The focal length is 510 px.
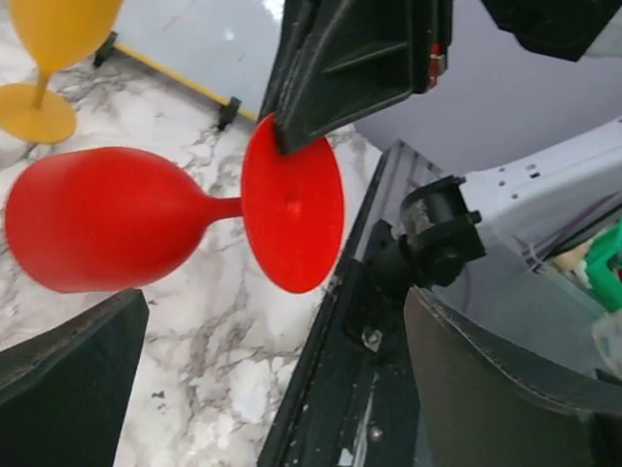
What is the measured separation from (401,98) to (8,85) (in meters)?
0.406

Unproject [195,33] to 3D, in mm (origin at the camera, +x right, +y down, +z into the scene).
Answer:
(-131, -226, 574)

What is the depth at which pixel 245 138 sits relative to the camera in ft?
2.048

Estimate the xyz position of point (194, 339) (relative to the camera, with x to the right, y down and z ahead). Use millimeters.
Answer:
(-98, 89, 428)

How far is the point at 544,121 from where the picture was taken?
0.747 meters

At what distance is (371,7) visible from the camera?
0.223 meters

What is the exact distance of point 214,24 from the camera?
578 millimetres

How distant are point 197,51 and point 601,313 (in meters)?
0.779

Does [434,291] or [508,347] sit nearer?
[508,347]

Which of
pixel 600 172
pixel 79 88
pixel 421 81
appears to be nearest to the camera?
pixel 421 81

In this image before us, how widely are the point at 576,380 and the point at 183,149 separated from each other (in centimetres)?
51.6

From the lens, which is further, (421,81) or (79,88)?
(79,88)

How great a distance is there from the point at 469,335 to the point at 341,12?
0.470 ft

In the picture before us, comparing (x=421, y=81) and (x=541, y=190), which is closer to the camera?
(x=421, y=81)

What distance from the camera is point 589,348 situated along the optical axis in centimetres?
79.3

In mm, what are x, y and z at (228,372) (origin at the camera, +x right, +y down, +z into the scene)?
(-70, 117, 429)

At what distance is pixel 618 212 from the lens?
2.465ft

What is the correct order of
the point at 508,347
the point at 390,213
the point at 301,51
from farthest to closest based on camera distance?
the point at 390,213, the point at 301,51, the point at 508,347

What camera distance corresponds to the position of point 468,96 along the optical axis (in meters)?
0.756

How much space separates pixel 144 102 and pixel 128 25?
0.276 ft

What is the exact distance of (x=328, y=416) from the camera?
1.510ft

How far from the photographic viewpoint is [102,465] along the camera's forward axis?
0.113 meters

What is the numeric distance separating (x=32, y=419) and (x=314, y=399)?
401mm
